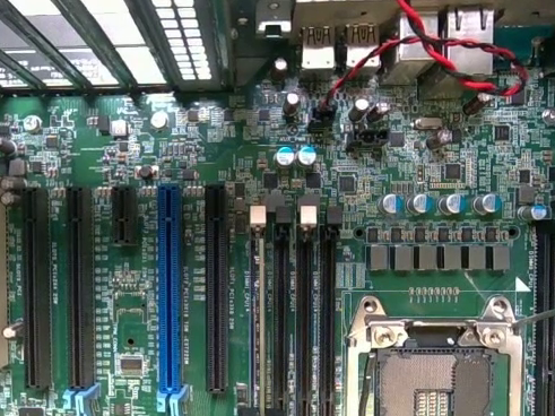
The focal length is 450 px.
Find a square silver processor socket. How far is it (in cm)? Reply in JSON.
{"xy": [432, 404], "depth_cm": 19.4}
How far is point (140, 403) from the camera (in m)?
0.201
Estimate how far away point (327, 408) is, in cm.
19.5
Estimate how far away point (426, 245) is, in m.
0.188
